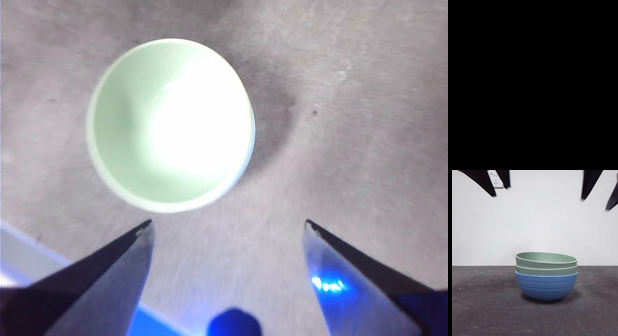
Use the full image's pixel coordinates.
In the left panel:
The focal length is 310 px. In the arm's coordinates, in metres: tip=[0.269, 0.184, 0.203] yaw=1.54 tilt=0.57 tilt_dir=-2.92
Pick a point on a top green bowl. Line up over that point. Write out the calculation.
Top green bowl: at (169, 125)
Where the gripper would land: (256, 225)
Offset right in the image ≈ -0.090 m
Offset up in the image ≈ 0.103 m
Image right, in the arm's axes = (cos(yaw), sin(yaw)) = (cos(1.54), sin(1.54)) = (0.031, 1.000)
Image up, in the arm's axes = (-sin(yaw), cos(yaw)) = (-1.000, 0.031)
Move = offset right × image right + offset up × image up = -0.090 × (0.031, 1.000) + 0.103 × (-1.000, 0.031) = (-0.106, -0.087) m
Target = tip + move = (0.269, 0.184) + (-0.106, -0.087) = (0.163, 0.097) m
Distance to move = √((-0.106)² + (-0.087)²) = 0.137 m
Lined up before the move (within 0.02 m)? 0.137 ≥ 0.02, so no
